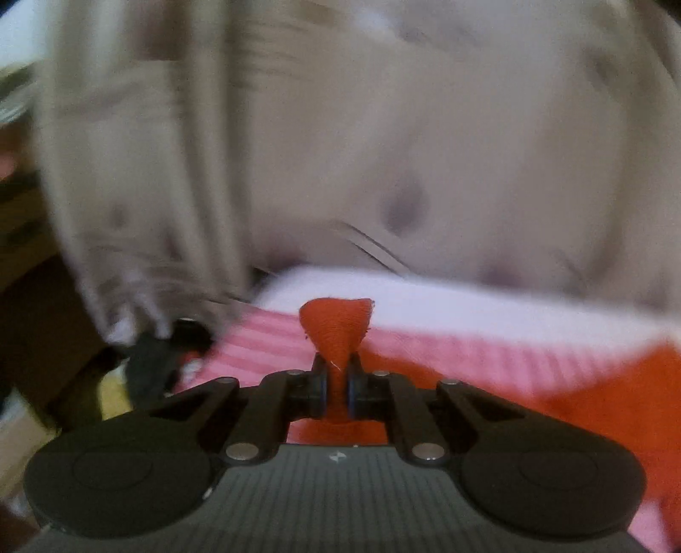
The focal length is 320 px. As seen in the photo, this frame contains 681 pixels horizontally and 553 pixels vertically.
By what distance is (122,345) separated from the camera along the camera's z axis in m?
0.558

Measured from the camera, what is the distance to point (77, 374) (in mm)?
487

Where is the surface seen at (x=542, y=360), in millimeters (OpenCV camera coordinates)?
(183, 68, 238)

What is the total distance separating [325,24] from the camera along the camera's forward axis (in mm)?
254

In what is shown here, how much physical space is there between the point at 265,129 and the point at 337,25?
145 mm

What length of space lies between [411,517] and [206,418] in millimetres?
53

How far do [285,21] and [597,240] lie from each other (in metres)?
0.432

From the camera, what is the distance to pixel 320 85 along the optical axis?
0.965 feet

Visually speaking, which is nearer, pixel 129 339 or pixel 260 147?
pixel 260 147

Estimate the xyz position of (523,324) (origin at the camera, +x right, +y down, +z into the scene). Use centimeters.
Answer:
(18.9, 4.0, 28.5)

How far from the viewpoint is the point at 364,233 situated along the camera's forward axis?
1.304 ft

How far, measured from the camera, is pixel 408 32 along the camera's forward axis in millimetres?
259

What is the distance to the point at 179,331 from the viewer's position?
554mm

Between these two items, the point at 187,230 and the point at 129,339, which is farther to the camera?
the point at 129,339

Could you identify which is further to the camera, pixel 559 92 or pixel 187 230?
pixel 187 230

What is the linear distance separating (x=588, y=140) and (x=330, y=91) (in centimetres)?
29.9

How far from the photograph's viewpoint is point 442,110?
29.7cm

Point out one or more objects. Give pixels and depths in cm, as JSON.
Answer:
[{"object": "pink cover", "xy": [264, 345], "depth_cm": 27.0}]
